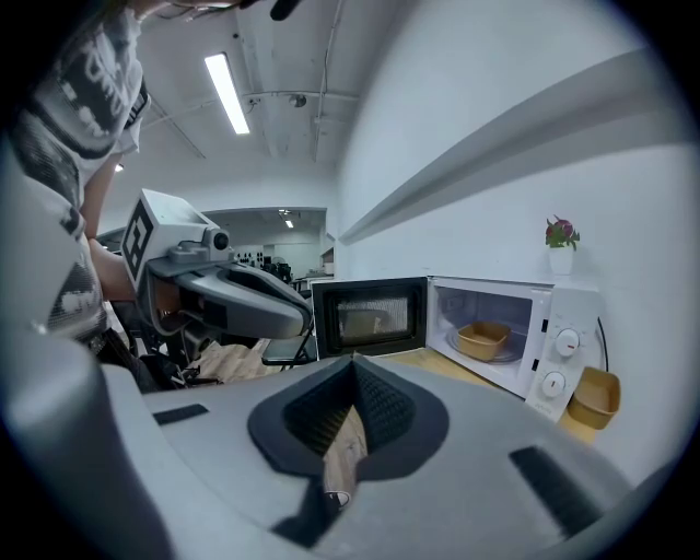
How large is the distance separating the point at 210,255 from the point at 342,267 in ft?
9.63

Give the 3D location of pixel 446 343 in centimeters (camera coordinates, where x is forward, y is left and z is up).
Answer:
(43.6, -28.7, -20.5)

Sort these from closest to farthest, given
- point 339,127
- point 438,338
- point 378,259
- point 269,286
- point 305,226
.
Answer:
point 269,286, point 438,338, point 378,259, point 339,127, point 305,226

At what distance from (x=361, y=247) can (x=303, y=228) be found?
2625 mm

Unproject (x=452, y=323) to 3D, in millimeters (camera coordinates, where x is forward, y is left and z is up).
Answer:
(537, -369, -172)

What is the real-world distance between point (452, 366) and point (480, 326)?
160mm

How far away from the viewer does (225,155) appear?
8.242ft

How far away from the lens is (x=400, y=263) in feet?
4.17

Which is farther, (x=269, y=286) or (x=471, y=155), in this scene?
(x=471, y=155)

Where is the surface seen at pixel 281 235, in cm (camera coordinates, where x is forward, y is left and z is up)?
(410.9, 183.2, 106.4)

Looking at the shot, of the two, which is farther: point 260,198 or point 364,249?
point 260,198

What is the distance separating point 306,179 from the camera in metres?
3.01

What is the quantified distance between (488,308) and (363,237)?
172.1cm

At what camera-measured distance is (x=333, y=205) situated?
3.17 metres

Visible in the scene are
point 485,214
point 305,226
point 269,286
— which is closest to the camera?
point 269,286

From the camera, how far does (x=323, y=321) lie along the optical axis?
457 mm

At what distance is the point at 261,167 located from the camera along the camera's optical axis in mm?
2761

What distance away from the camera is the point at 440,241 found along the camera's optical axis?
0.85 metres

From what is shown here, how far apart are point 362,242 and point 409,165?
1.36m

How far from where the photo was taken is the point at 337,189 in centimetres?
290.6

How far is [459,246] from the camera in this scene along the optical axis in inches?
28.05

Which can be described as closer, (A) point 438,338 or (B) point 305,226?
(A) point 438,338

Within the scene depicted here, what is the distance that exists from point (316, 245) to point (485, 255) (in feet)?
13.49
